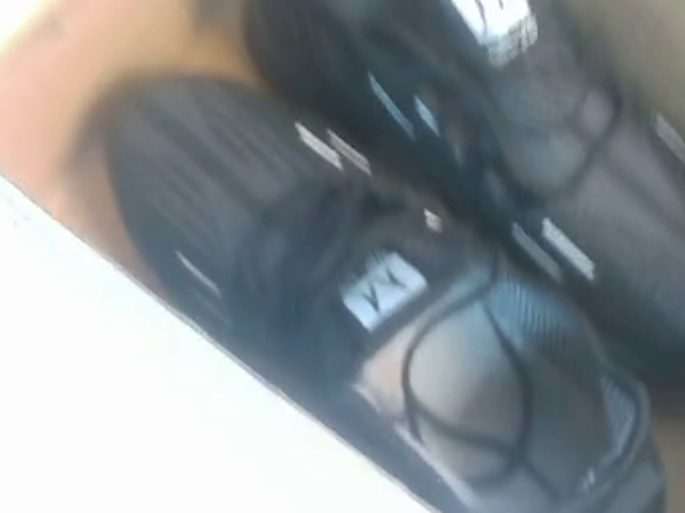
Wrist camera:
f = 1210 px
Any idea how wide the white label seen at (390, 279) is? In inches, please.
Best guess: 1 in.
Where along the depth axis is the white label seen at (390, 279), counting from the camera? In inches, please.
16 in, roughly.
